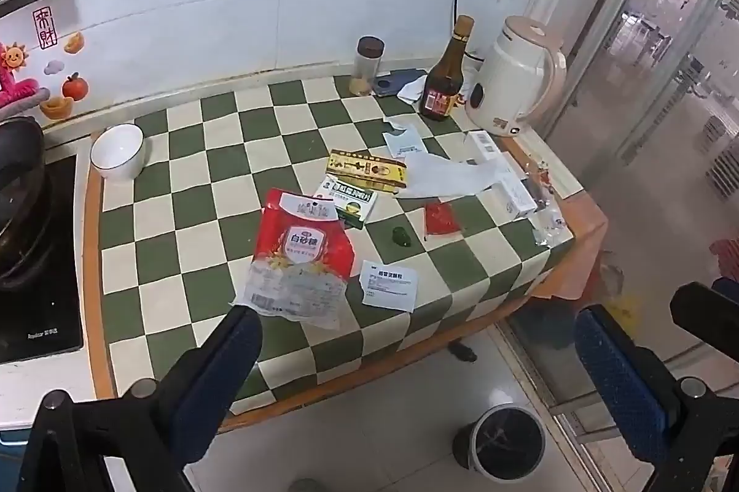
from the camera's view, the round bin seen at [499, 442] is, relative to the green-and-white medicine box seen at [351, 202], on the right.
Since the round bin seen at [499, 442] won't move, the yellow box seen at [367, 169] must go to the right in the image to meet it.
Pushing the round bin seen at [499, 442] to the yellow box seen at [367, 169] moves it, in depth from the camera, closer
the on-screen vertical direction for getting the white sachet seen at [391, 285] to the yellow box seen at [367, 169] is up
Pushing the round bin seen at [499, 442] to the green-and-white medicine box seen at [351, 202] moves it, in depth from the camera, closer
The answer for where the white sachet seen at [391, 285] is vertically in the image relative to the round bin seen at [499, 442] is up.
the depth move for the white sachet seen at [391, 285] to reach the round bin seen at [499, 442], relative to the camera, is farther
Distance to the camera of the round bin seen at [499, 442], compared with the red packet seen at [441, 219]: farther.
